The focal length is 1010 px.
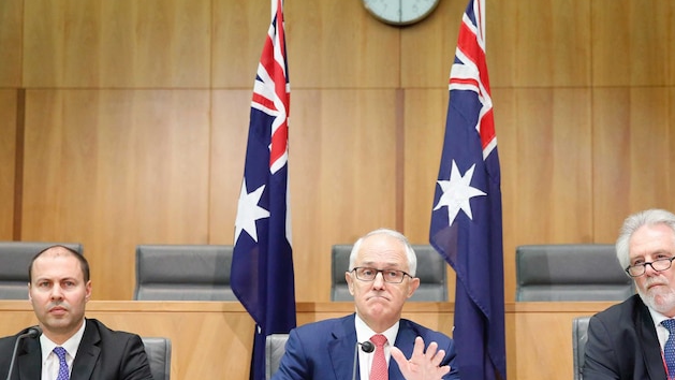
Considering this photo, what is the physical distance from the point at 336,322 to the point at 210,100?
3935 mm

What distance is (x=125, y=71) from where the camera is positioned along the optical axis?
6908mm

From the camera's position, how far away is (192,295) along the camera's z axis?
16.5 feet

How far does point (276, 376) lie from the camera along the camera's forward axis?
302cm

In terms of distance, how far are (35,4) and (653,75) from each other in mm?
4168

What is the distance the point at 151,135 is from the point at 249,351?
10.0 ft

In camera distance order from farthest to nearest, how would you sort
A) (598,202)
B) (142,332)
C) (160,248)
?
(598,202), (160,248), (142,332)

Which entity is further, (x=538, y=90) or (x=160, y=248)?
(x=538, y=90)

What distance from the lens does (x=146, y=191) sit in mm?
6835

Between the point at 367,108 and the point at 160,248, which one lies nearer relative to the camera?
the point at 160,248

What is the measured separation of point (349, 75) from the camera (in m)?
6.81

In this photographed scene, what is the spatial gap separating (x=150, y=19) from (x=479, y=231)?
345 cm

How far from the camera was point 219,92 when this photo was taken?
6831mm

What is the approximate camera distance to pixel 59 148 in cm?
689

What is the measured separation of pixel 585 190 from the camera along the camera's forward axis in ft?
21.8

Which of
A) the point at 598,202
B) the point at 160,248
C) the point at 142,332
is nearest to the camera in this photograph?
the point at 142,332

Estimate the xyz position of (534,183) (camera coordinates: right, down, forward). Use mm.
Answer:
(1314, -47, 6679)

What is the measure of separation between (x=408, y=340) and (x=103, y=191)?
420 cm

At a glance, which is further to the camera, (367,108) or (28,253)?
(367,108)

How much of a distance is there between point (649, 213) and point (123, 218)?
4.42 metres

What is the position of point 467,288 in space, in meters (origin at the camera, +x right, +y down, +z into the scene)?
(0.54, 0.41, 4.16)

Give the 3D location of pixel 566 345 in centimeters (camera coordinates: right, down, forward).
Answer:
(91, 62, 398)

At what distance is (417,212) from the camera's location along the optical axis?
22.0 feet
